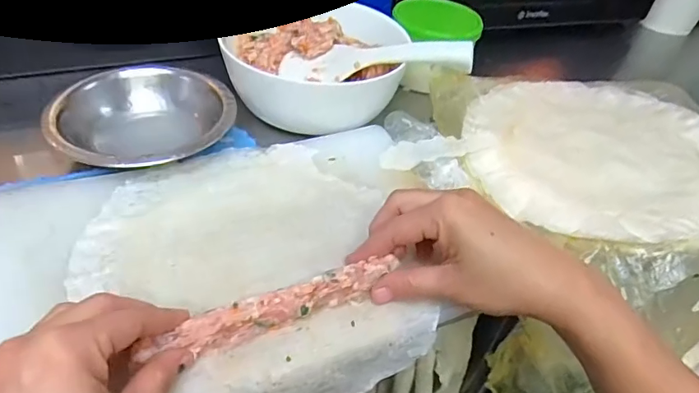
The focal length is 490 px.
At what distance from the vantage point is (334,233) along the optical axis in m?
0.364

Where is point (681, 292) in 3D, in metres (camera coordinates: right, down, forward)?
(0.249, 0.072, 0.365)

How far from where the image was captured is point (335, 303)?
1.043 ft

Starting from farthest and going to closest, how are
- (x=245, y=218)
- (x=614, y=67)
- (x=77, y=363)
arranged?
1. (x=614, y=67)
2. (x=245, y=218)
3. (x=77, y=363)

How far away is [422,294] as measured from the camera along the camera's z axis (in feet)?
1.017

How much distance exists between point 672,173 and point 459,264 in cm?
27.2

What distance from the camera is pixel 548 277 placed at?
0.284 metres

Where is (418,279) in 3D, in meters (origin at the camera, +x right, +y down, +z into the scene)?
(0.044, 0.054, 0.312)

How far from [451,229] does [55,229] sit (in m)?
0.273

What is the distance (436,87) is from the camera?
503mm

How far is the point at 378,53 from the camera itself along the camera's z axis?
1.583 ft

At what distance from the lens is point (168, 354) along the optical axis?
0.265 m

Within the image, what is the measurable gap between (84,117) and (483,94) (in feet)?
1.267

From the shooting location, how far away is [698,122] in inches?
18.93

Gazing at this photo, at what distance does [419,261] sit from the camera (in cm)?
35.4

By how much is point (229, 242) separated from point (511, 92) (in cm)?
34.5

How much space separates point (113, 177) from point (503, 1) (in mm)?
670

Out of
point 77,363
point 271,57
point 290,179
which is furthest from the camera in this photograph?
point 271,57

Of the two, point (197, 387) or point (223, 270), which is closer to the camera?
point (197, 387)

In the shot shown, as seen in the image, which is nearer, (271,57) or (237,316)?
(237,316)

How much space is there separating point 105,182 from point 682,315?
454 mm

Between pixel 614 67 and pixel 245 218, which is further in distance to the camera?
pixel 614 67

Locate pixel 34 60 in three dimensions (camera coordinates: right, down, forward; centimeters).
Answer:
(-36.5, -15.8, 56.3)
